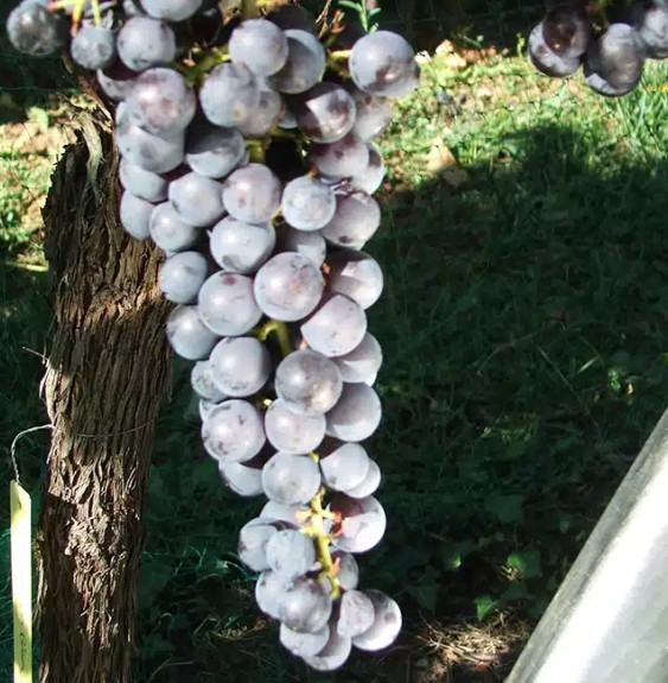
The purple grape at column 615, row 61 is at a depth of 51.7 cm.
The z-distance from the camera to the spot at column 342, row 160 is 49.3 cm.
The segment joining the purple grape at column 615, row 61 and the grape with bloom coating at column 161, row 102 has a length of 14.3 cm.
